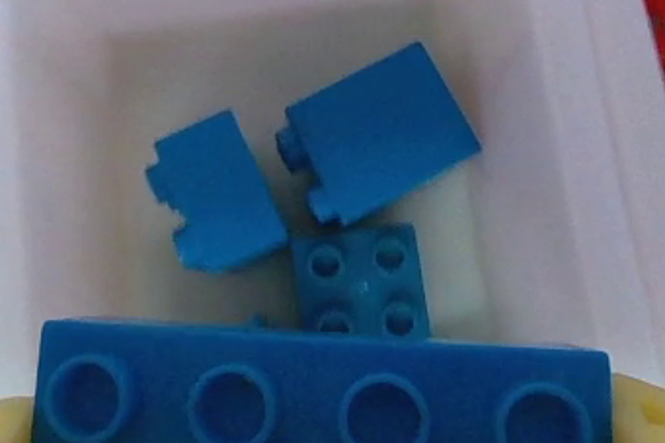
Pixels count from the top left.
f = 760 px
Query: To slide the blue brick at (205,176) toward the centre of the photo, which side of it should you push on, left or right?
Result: left
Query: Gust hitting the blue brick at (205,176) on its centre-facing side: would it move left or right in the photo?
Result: left
